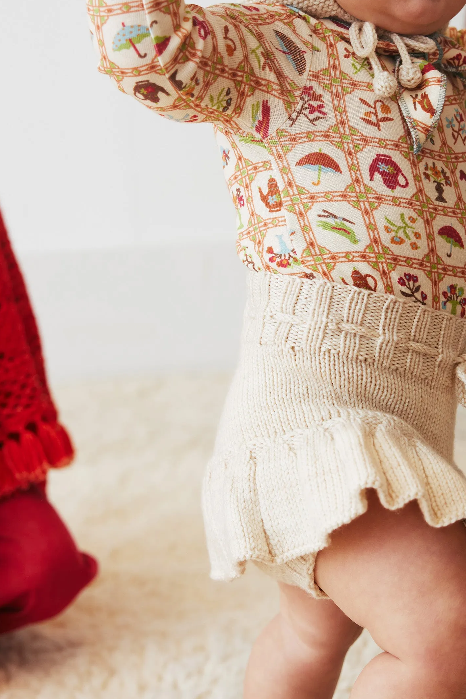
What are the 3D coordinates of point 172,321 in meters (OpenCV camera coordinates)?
(-0.12, -0.06, 1.97)

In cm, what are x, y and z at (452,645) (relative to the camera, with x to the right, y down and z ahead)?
(12, 16, 52)

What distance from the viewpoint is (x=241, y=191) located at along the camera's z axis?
24.8 inches

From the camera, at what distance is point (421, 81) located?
61 centimetres

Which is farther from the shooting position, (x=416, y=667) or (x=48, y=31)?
(x=48, y=31)

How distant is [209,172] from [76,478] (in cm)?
68

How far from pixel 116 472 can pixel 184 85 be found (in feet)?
3.14

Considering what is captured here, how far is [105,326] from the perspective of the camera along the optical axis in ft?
6.45

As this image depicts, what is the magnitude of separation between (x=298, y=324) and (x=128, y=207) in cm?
133

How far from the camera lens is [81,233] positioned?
6.26 ft

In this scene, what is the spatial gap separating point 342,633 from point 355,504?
0.57 ft

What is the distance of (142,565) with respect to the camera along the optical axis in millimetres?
1137

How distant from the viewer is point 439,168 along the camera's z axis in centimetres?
62

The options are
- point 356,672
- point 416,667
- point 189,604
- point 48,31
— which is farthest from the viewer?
point 48,31

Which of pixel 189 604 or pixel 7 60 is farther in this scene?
pixel 7 60

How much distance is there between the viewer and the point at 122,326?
1.96 meters

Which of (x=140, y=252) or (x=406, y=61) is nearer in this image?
(x=406, y=61)

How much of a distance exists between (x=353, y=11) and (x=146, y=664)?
1.97 ft

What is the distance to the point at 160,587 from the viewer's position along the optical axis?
42.2 inches

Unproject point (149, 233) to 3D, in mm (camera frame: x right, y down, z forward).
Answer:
(-160, -224, 1903)

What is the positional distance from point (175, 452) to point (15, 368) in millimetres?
580

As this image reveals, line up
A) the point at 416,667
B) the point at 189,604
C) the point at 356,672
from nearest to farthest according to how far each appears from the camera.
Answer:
the point at 416,667, the point at 356,672, the point at 189,604

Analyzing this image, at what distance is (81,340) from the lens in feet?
6.47
